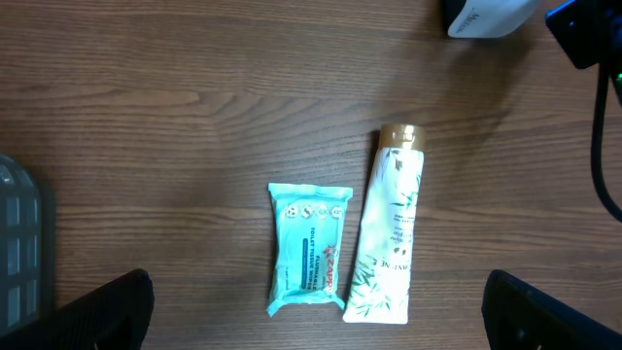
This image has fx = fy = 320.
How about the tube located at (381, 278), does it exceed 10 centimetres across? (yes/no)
No.
